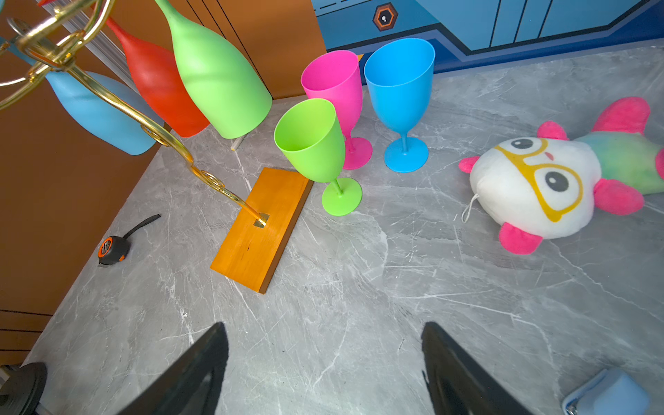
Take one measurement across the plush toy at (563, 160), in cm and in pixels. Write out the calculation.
Physical size ≈ 12.5 cm
Edges: (548, 121), (588, 222)
Size in pixels = sqrt((588 - 548)^2 + (222 - 121)^2) = 109 px
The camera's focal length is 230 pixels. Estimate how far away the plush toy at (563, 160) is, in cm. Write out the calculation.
Depth = focal length * physical size / size in pixels = 230 * 12.5 / 109 = 26.4 cm
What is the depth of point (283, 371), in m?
0.32
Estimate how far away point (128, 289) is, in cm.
49.2
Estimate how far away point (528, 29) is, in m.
0.41
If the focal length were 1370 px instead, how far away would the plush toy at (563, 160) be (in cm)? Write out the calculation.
Depth = focal length * physical size / size in pixels = 1370 * 12.5 / 109 = 157.1 cm
